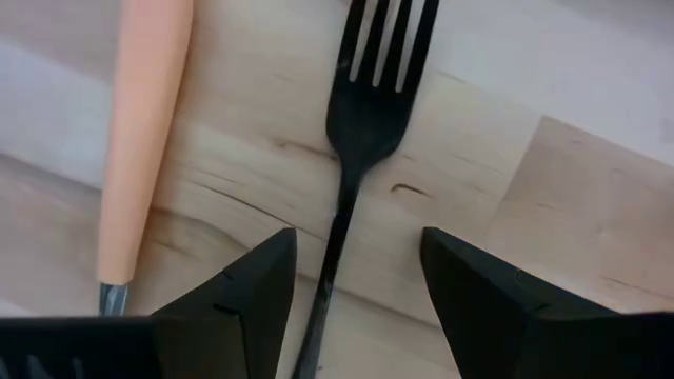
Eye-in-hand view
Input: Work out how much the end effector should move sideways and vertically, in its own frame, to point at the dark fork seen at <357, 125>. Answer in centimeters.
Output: Go 0.4 cm left and 3.6 cm up.
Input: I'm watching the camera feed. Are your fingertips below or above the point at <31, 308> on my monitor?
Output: In the frame, the fingertips are above the point at <31, 308>.
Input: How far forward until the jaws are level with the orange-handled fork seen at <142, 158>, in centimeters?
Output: Estimated 0.6 cm.
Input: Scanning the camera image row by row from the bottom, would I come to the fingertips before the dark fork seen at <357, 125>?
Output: Yes.
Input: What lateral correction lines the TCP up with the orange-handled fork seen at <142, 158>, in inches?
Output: 2.8 in left or so.
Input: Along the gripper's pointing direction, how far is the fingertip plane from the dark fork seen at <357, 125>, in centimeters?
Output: 0.9 cm more.
